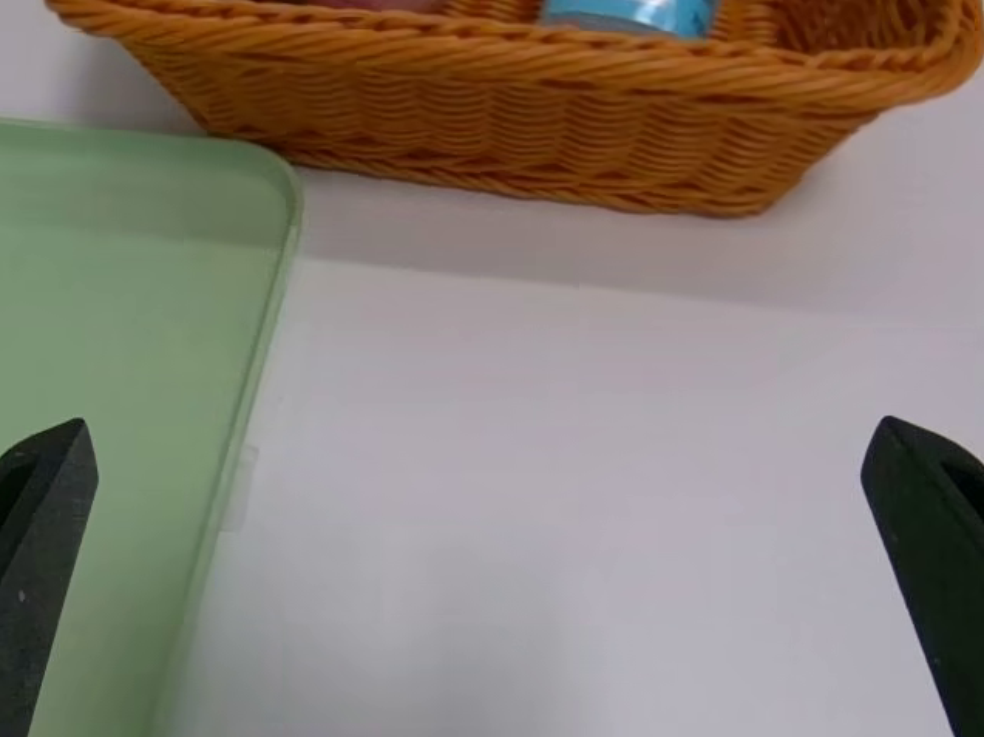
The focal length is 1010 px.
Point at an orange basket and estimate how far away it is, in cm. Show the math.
Position in the image: (475, 99)
Edge pixels: (153, 74), (969, 74)
Size in pixels = 969 - 153 = 816 px
Actual size ≈ 25.6 cm
Distance = focal length * actual size / size in pixels = 1010 * 25.6 / 816 = 31.7 cm
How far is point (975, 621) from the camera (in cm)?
9.4
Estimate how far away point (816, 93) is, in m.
0.29
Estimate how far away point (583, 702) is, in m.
0.28
